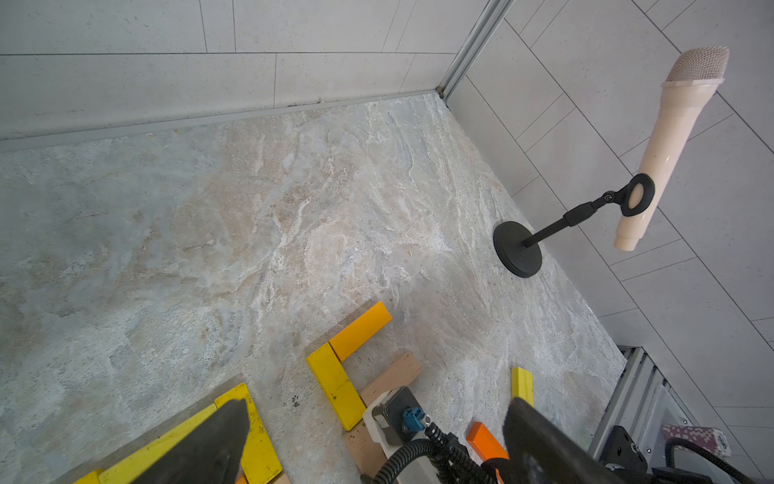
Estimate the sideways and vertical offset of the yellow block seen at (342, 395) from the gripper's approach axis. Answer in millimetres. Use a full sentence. The gripper should go 38 mm to the left and 189 mm down.
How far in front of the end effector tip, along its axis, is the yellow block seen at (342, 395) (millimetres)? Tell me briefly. It's 146 mm.
